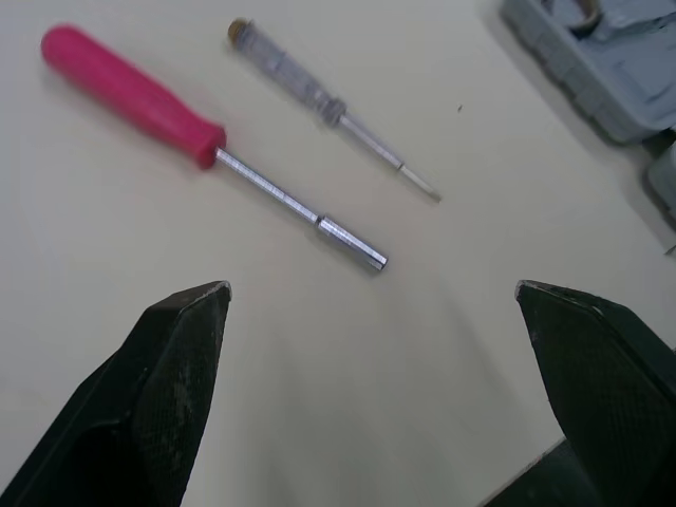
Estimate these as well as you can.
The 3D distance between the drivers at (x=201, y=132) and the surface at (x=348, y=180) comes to 7 cm.
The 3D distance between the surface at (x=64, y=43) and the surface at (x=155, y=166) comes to 6 cm.
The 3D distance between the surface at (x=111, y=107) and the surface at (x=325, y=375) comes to 16 cm.
